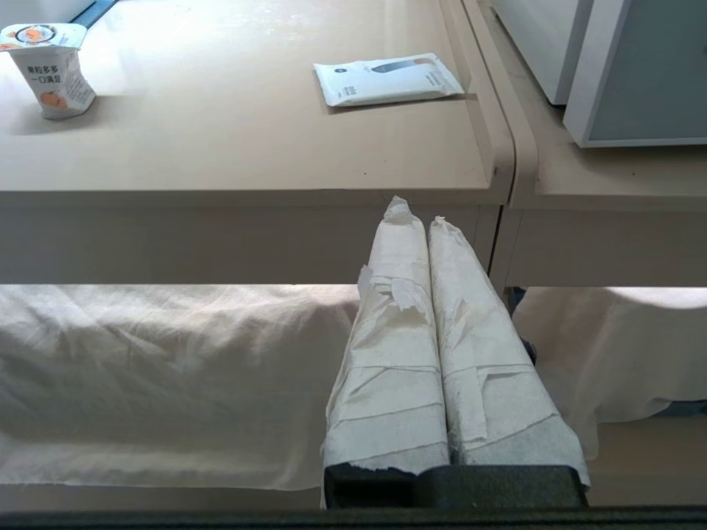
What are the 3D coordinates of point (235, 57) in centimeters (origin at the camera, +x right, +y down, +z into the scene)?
(-12.1, -21.4, 50.2)

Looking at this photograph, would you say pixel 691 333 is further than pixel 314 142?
Yes

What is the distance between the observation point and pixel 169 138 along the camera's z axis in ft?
1.27

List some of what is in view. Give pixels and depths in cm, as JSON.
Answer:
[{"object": "cup", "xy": [48, 70], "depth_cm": 39.2}]

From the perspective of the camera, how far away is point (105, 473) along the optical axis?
2.310 ft

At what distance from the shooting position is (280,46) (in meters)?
0.52

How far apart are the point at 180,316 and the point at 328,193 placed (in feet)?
1.38

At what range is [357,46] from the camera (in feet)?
1.67

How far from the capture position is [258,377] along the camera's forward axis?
0.66 metres

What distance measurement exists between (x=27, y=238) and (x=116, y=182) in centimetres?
9.6

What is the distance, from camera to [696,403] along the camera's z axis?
0.69 metres

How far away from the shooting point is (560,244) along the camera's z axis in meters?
0.36

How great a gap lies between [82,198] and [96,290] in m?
0.41

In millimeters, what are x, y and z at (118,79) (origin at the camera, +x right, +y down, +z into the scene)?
(-224, -179, 474)

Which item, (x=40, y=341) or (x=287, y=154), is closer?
(x=287, y=154)

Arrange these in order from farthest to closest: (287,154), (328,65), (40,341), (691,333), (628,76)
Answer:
(40,341) → (691,333) → (328,65) → (287,154) → (628,76)

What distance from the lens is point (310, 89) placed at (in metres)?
0.44

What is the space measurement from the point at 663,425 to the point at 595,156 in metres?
0.55
